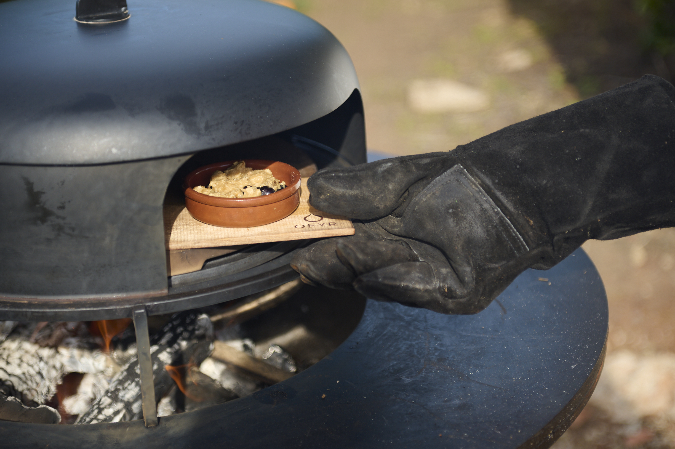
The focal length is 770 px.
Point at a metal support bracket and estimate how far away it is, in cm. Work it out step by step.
Location: (145, 366)
Opposite edges: (140, 308), (152, 426)
Size in pixels = √((152 - 140)² + (426 - 308)²) = 119 px
Physical size ≈ 12.4 cm
Distance = focal length × physical size / size in pixels = 770 × 12.4 / 119 = 80.2 cm
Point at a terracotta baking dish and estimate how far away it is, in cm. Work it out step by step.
Location: (242, 205)
Opposite edges: (185, 201), (299, 193)
Size in pixels = √((299 - 185)² + (201 - 193)²) = 114 px
Physical size ≈ 12.6 cm
Distance = focal length × physical size / size in pixels = 770 × 12.6 / 114 = 85.1 cm
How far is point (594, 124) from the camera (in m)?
0.86
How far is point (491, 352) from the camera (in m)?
0.95
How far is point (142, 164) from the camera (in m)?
0.74
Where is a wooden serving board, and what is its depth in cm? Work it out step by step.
Location: (269, 232)
Opposite edges: (164, 232), (350, 223)
Size in pixels = √((350 - 164)² + (232 - 223)²) = 186 px
Physical size ≈ 20.6 cm
Distance = focal length × physical size / size in pixels = 770 × 20.6 / 186 = 85.3 cm
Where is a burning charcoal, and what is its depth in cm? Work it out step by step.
Location: (163, 352)
Opposite edges: (75, 423), (208, 319)
Size in pixels = √((208 - 75)² + (423 - 319)²) = 169 px
Physical size ≈ 22.0 cm
Distance = focal length × physical size / size in pixels = 770 × 22.0 / 169 = 100.2 cm
